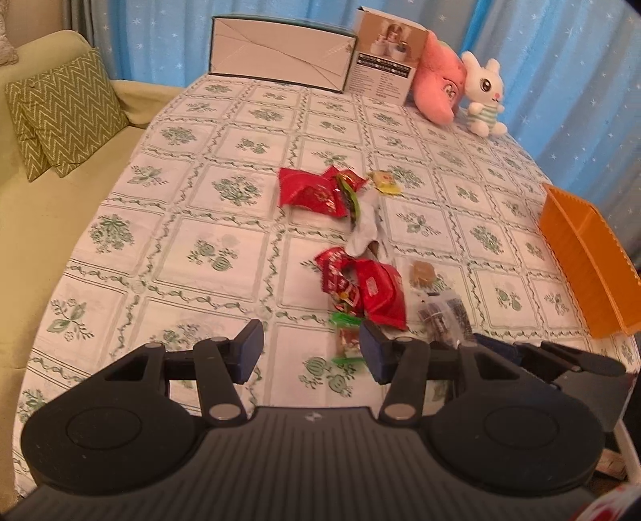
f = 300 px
The maximum extent of the dark red snack wrapper located at 379,281 is roughly 51 millimeters.
The range from the camera to the dark red snack wrapper located at 379,281 is 226 millimeters.
Straight-line distance, the white rabbit plush located at 484,83 to the dark red snack wrapper located at 379,281: 545 millimeters.
Along the camera's viewing axis, the white rabbit plush is 476 millimeters out.
